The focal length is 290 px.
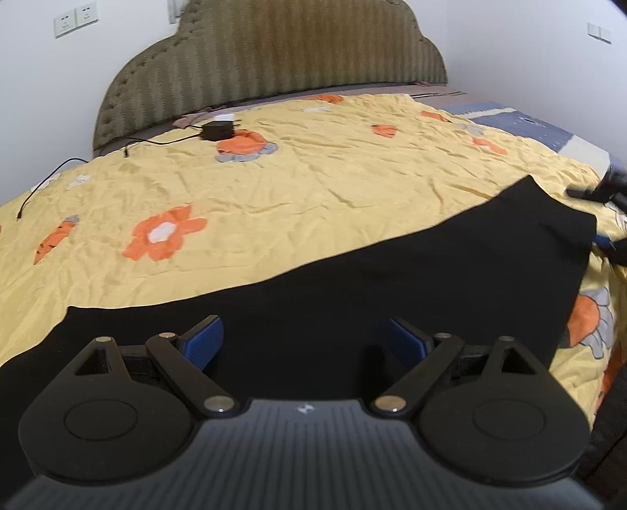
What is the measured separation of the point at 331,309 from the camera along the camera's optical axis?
188 millimetres

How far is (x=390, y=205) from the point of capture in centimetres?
30.2

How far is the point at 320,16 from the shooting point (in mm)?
1027

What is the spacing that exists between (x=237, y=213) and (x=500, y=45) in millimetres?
2145

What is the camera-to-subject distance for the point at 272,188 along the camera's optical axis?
1.127 ft

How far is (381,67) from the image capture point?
4.484 feet

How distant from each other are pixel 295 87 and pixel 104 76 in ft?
2.686

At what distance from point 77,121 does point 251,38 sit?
746 millimetres

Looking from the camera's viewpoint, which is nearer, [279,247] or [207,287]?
[207,287]

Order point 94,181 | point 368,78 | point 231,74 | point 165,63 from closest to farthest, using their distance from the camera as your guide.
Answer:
point 94,181, point 165,63, point 231,74, point 368,78

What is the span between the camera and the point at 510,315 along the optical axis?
16.8cm

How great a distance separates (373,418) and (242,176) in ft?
1.190

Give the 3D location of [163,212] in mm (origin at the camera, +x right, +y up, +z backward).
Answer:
(-168, 42, -318)

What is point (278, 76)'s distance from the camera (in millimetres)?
1098

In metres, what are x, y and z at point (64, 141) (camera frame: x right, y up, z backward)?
(-0.892, 0.395, -0.753)

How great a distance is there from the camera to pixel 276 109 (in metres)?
0.720

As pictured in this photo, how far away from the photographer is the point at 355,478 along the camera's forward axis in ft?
0.127

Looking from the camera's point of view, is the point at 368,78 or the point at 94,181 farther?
the point at 368,78

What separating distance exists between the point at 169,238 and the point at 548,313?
348mm

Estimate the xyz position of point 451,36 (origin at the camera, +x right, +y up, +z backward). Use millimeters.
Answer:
(1072, 1557, -1527)

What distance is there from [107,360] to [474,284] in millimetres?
228

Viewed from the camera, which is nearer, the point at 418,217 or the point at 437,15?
the point at 418,217

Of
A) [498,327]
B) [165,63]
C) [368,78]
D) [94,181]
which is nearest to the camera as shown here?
[498,327]
